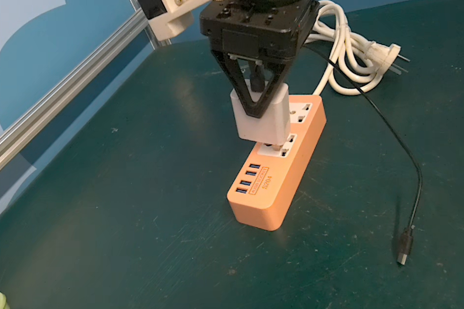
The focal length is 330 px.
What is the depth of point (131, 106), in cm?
58.0
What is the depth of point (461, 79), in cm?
34.0
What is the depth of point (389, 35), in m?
0.437
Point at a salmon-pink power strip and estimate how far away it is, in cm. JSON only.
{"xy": [261, 191], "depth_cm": 30.0}
